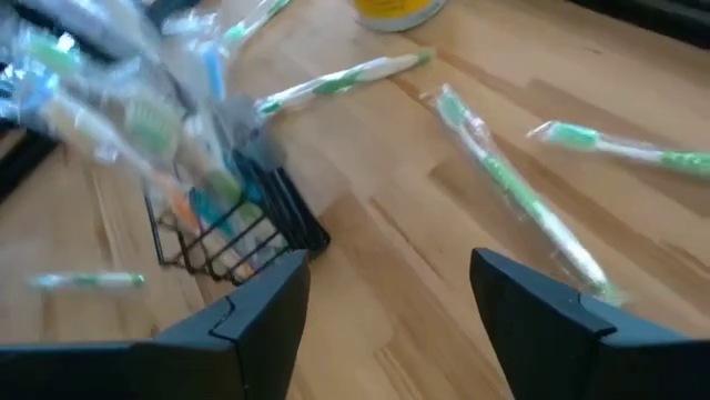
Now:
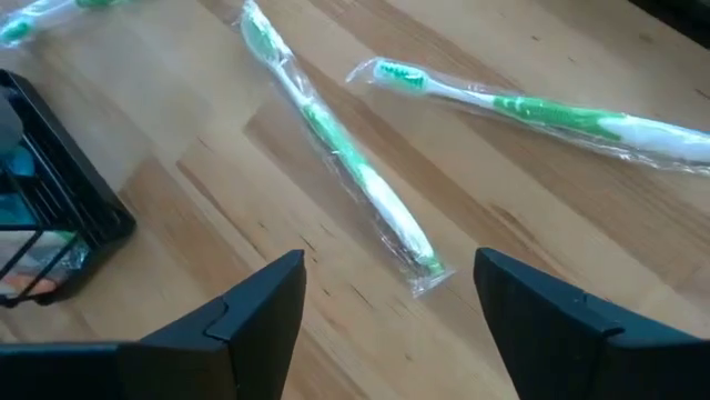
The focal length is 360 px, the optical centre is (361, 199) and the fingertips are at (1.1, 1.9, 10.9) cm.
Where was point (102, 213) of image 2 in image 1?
[313, 226]
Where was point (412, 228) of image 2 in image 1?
[583, 256]
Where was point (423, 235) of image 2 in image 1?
[594, 262]
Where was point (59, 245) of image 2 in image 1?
[277, 247]
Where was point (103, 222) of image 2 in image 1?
[312, 233]
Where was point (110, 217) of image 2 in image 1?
[316, 230]
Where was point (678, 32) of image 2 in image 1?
out of view
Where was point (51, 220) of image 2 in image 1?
[282, 224]
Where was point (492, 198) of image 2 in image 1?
[665, 237]
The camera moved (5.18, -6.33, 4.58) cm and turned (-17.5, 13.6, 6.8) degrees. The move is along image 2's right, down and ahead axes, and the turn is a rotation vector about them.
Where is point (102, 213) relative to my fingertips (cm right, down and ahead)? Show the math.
Same point in image 1: (313, 226)
Lens distortion: small
Corrected for the turn = (313, 226) rotated by (17.5, -13.6, -6.8) degrees = (216, 124)
Disparity in x = 216 - 102 = 114 px
Pixels from centre = 216 - 361 = -145 px
Depth = (focal length × move right - pixels from centre × move ahead) / disparity = (360 × 5.18 - (-145) × 4.58) / 114 = (1864.8 - (-664.1)) / 114 = 2528.9 / 114 = 22.2 cm
Right of the camera ≈ -16.2 cm
Down from the camera ≈ 0.9 cm
Offset = (right, down, depth) - fingertips = (-16.2, 0.9, 22.2) - (1.1, 1.9, 10.9) = (-17.3, -1.0, 11.3) cm
Between the fingers? no
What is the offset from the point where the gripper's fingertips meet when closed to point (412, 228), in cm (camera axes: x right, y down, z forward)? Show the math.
Same point in image 1: (583, 256)
Lens distortion: small
Corrected for the turn = (583, 256) rotated by (17.5, -13.6, -6.8) degrees = (478, 125)
Disparity in y = 125 - 228 = -103 px
Pixels from centre = 125 - 199 = -74 px
Depth = (focal length × move down - pixels from centre × move ahead) / disparity = (360 × (-6.33) - (-74) × 4.58) / (-103) = (-2278.8 - (-338.92)) / (-103) = -1939.88 / (-103) = 18.8 cm
Right of the camera = (x - centre x) × depth / focal length = (412 - 361) × 18.8 / 360 = 2.7 cm
Down from the camera = (y - centre y) × depth / focal length = (228 - 199) × 18.8 / 360 = 1.5 cm
Offset = (right, down, depth) - fingertips = (2.7, 1.5, 18.8) - (1.1, 1.9, 10.9) = (1.6, -0.4, 7.9) cm
Between the fingers? no
